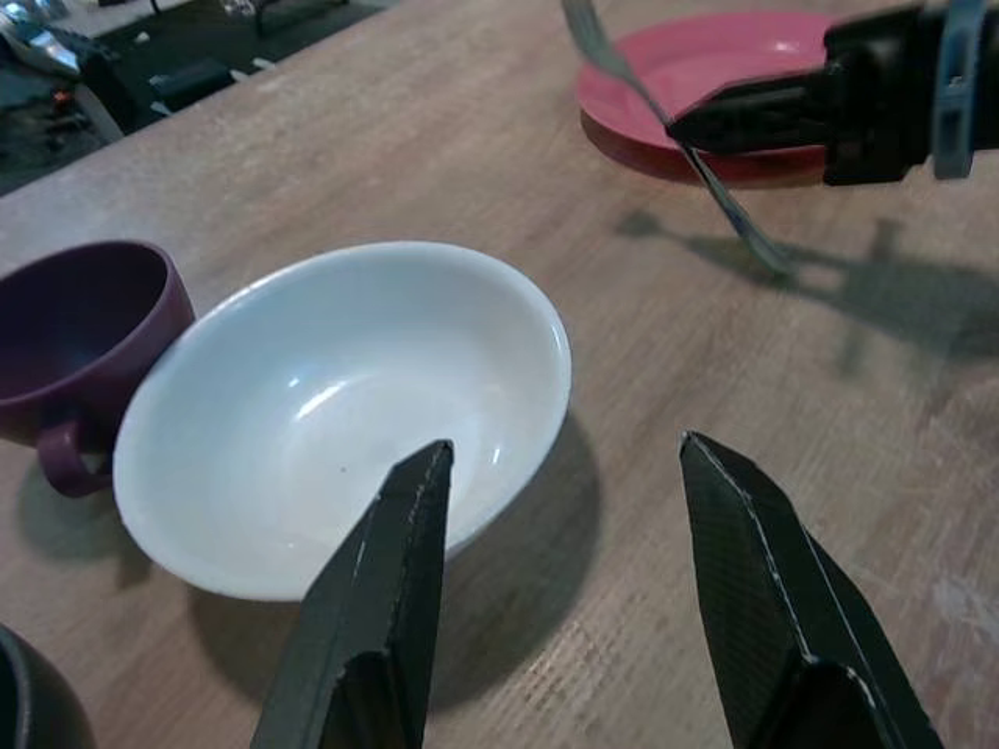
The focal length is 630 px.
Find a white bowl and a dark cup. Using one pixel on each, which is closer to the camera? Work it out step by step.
White bowl: at (266, 429), depth ≈ 25.6 cm
Dark cup: at (88, 373), depth ≈ 22.2 cm
Compare the depths: 22.2 < 25.6
Closer to the camera: dark cup
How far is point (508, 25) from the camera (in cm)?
57.8
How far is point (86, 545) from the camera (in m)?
0.247
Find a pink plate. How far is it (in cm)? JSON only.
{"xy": [684, 58], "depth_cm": 46.5}
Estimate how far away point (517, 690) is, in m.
0.189
